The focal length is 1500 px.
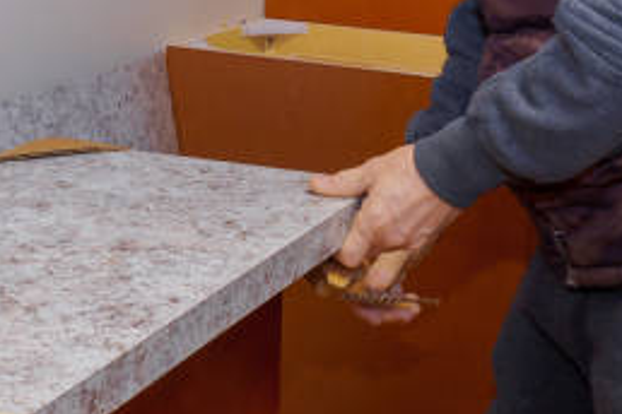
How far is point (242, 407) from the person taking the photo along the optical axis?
1.29 meters

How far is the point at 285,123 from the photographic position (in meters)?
2.05

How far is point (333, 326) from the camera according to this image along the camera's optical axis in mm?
2094

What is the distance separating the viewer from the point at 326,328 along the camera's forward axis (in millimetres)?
2101

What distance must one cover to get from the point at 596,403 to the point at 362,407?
85 cm

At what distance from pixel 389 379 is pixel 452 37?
2.23 ft

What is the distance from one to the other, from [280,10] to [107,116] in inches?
21.5

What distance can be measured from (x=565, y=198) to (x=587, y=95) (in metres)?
0.14

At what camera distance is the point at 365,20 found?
2.39 m

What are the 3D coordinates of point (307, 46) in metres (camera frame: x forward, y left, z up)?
(2.38, 0.01, 0.25)

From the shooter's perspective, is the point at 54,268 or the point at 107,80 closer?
the point at 54,268

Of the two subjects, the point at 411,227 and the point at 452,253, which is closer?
the point at 411,227

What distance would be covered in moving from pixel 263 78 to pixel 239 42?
296 millimetres

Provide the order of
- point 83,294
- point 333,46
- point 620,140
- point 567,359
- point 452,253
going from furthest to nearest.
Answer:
point 333,46 > point 452,253 > point 567,359 > point 620,140 > point 83,294

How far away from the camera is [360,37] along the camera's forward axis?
2.35 meters

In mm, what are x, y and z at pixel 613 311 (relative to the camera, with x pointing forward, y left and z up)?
(1259, -245, -85)

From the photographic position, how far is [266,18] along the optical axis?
2.46 m

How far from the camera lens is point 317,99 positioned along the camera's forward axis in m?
2.01

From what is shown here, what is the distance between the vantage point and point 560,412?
1.43 m

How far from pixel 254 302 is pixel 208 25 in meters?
1.29

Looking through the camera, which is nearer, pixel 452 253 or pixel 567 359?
pixel 567 359

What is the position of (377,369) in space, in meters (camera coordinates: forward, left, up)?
(2.08, -0.09, -0.22)

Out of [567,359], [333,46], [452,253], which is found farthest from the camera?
[333,46]
